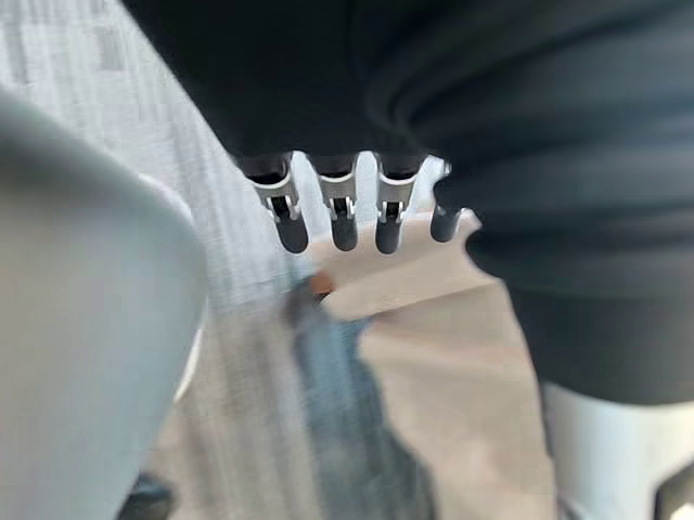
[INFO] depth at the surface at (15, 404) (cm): 11.0
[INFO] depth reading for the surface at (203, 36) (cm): 6.1
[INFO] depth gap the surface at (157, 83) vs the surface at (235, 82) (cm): 46.9
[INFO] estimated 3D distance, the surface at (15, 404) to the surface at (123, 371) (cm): 4.1
